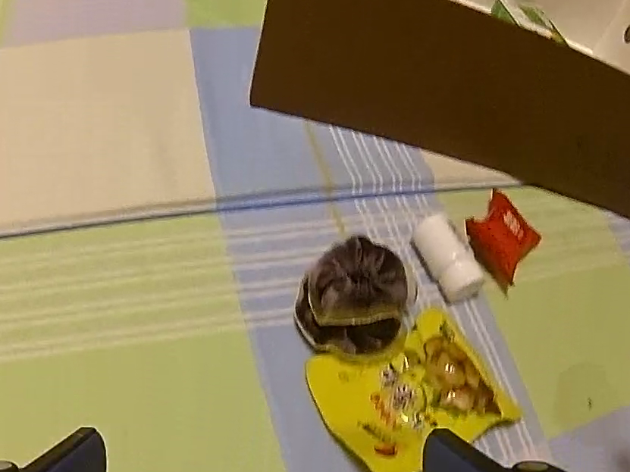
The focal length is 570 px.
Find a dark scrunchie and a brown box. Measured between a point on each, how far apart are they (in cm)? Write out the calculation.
Dark scrunchie: at (353, 290), depth ~ 27.1 cm
Brown box: at (469, 85), depth ~ 31.6 cm
Gap across the image ~ 15.3 cm
Depth gap = 31.6 - 27.1 = 4.5 cm
Distance = sqrt(gap across the image**2 + depth gap**2) = sqrt(15.3**2 + 4.5**2) = 15.9 cm
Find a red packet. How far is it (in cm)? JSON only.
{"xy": [503, 234], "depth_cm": 32.2}
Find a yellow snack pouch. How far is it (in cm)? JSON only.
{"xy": [412, 406], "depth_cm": 26.6}
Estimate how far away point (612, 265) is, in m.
0.358
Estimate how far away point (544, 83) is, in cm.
29.8
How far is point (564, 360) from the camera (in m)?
0.311
